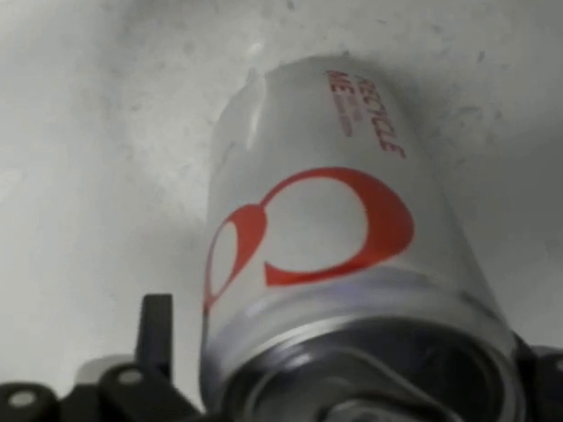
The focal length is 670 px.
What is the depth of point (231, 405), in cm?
12.6
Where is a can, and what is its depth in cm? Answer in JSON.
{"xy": [357, 346], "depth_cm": 11.8}
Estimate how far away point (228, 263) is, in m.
0.139
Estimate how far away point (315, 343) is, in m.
0.118
